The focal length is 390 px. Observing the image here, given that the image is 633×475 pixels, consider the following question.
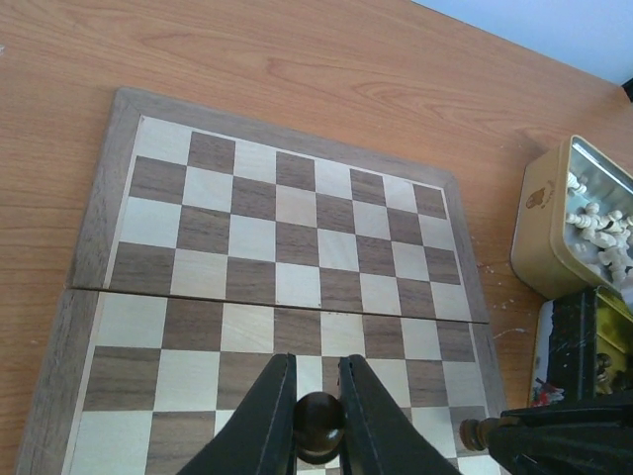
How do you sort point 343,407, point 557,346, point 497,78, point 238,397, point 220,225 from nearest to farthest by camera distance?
1. point 343,407
2. point 238,397
3. point 220,225
4. point 557,346
5. point 497,78

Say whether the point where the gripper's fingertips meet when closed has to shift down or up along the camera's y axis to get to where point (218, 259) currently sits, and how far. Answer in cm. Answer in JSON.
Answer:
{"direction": "up", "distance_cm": 2.2}

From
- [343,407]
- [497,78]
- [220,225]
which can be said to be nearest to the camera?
[343,407]

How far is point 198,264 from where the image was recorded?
22.8 cm

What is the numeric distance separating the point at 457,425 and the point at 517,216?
25.1cm

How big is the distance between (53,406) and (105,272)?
66 mm

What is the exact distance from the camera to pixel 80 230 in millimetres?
211

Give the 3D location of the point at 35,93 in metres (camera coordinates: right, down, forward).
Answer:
(-0.188, -0.098, 0.259)

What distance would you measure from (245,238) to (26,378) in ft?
0.45

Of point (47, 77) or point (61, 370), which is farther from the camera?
point (47, 77)

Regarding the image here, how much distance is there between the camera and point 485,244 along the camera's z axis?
376 mm

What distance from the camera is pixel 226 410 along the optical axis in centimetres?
20.1

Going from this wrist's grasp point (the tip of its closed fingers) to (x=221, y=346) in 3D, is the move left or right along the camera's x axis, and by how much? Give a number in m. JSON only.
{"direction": "left", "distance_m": 0.052}

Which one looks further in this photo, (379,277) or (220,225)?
(379,277)

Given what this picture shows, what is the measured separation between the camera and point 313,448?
3.29 inches

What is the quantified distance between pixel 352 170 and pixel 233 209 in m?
0.11

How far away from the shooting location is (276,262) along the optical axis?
250mm

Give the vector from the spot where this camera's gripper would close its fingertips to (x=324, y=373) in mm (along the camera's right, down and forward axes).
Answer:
(6, 46, 137)

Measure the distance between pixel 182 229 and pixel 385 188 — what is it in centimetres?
16.6

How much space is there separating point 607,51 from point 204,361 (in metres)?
0.83

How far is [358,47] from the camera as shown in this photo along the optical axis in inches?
16.90

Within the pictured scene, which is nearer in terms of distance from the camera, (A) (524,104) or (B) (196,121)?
(B) (196,121)

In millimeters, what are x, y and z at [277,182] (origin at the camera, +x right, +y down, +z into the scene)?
(-26, -40, 277)

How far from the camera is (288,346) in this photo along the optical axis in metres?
0.23

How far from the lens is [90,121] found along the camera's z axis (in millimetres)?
266

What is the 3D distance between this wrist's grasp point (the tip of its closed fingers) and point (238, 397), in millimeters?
129

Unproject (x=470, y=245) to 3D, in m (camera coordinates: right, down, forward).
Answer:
(0.134, 0.006, 0.330)
